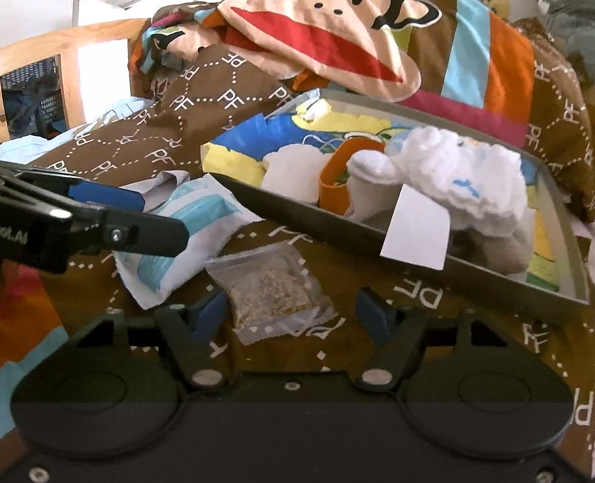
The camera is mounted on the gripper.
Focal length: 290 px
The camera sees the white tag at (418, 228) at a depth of 0.140 meters.
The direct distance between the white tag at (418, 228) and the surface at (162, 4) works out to 2.195 meters.
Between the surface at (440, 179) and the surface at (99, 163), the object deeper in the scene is the surface at (99, 163).
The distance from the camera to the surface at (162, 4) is 1.288 meters.
